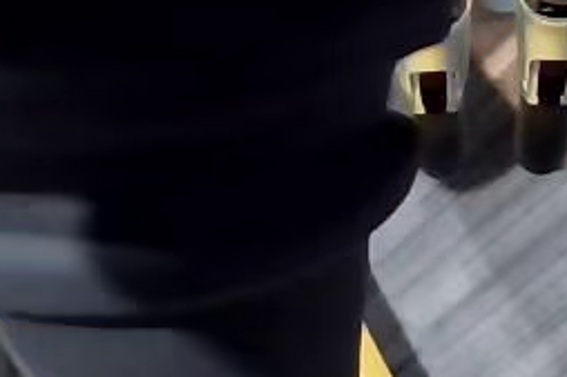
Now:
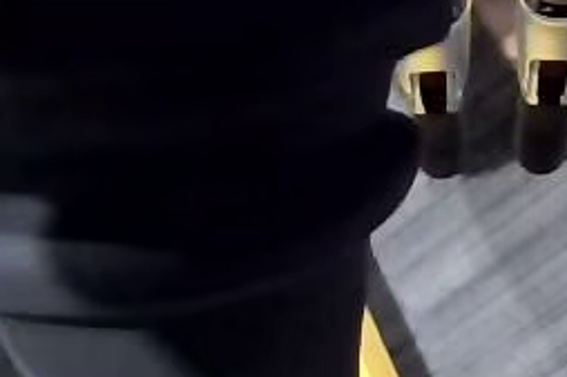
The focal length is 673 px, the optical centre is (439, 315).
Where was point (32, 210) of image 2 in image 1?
on the gripper
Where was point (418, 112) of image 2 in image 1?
on the gripper
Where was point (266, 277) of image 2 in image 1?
on the gripper
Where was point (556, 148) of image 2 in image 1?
on the gripper
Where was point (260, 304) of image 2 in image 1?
on the gripper
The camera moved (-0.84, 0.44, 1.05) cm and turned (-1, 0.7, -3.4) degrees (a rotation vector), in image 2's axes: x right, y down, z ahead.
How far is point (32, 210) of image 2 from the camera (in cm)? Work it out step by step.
Match in image 1: it moves with the camera, so can't triangulate
Depth ~ 4.4 cm
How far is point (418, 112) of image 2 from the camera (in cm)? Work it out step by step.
Match in image 1: it moves with the camera, so can't triangulate
Depth ~ 15.1 cm
